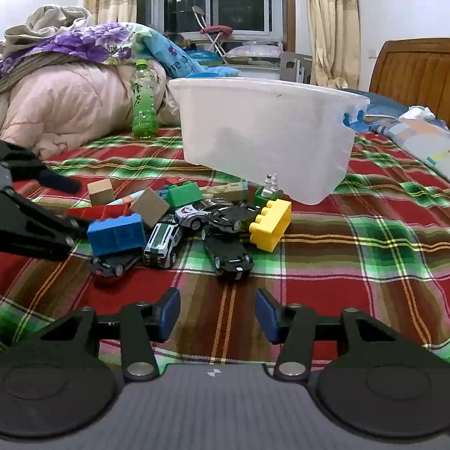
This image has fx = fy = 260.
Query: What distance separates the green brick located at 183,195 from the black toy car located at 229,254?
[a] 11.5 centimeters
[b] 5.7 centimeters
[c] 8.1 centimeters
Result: c
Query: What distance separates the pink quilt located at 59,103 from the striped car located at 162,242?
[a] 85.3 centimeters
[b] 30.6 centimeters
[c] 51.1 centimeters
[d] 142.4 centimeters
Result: c
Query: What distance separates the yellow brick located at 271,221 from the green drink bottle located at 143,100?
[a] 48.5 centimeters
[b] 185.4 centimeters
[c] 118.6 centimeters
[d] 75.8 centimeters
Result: a
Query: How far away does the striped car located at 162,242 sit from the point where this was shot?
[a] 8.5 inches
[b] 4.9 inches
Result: a
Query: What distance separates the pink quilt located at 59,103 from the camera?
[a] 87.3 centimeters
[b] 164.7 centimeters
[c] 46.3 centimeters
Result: c
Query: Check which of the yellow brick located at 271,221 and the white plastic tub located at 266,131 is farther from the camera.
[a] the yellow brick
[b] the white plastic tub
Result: b
